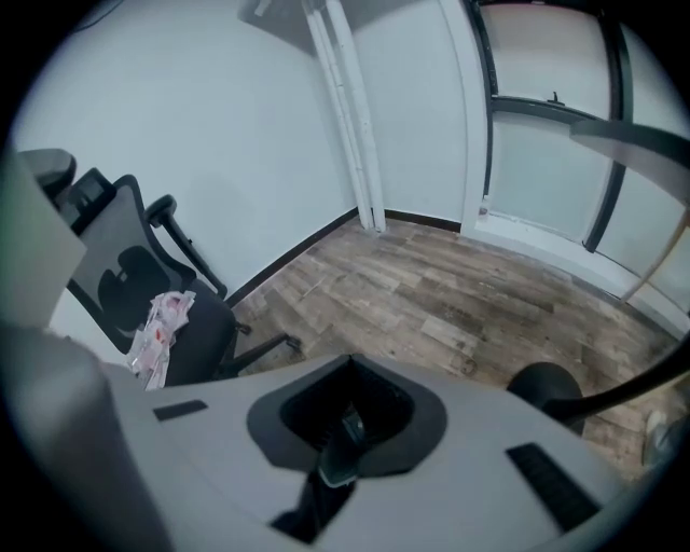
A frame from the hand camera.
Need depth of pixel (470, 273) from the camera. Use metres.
About 0.776m.
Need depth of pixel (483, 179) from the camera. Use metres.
About 0.771m.
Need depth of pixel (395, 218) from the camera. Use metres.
About 1.378m.
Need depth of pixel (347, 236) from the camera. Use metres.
About 1.363m.
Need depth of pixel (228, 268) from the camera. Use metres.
About 0.961m.
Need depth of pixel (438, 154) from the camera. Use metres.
About 0.802m.
